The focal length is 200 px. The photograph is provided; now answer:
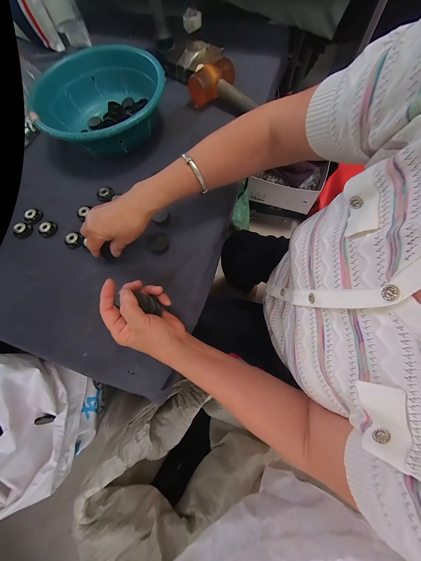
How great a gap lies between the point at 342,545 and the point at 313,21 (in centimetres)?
112.9

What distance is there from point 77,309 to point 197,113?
1.654 ft

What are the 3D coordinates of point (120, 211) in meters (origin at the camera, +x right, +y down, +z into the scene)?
(-0.126, -0.097, 0.281)

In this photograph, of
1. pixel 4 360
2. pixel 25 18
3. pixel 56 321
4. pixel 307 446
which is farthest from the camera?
pixel 25 18

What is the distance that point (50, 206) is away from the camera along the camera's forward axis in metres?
0.411

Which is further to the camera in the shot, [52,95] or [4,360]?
[52,95]

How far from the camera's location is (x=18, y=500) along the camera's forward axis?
34.0cm

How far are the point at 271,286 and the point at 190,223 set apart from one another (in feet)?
0.633

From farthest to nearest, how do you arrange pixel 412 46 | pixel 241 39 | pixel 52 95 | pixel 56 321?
1. pixel 241 39
2. pixel 52 95
3. pixel 56 321
4. pixel 412 46

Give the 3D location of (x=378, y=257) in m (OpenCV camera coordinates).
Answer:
(0.139, -0.019, 0.167)

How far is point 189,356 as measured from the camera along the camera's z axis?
267mm

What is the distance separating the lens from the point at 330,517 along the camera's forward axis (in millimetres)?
294

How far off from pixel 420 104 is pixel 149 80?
513mm

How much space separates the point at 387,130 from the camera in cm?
17.2

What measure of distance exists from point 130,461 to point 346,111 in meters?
0.589

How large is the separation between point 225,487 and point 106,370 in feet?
0.924

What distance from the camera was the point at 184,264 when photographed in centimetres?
35.3

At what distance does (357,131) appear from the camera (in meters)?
0.189

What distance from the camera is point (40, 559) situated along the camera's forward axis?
2.259 ft

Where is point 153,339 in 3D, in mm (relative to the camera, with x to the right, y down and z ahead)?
(-70, 72, 249)

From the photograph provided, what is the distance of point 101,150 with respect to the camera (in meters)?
0.417

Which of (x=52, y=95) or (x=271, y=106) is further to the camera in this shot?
(x=52, y=95)

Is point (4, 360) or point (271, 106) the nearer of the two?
point (271, 106)
